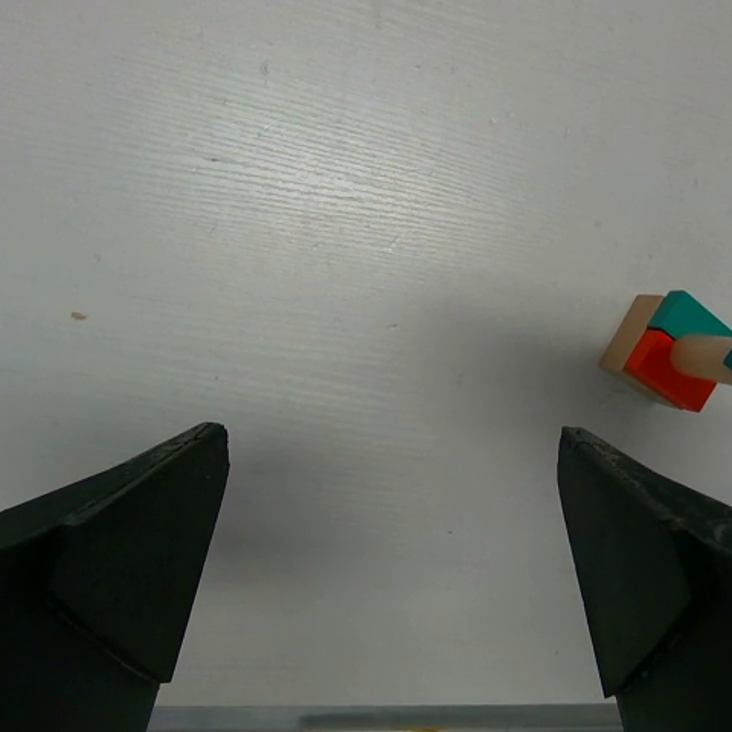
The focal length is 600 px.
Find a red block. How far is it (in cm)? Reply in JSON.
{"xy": [647, 365], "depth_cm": 33.0}
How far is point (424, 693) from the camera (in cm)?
36.4
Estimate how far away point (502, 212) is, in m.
0.335
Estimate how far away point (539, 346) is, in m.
0.351
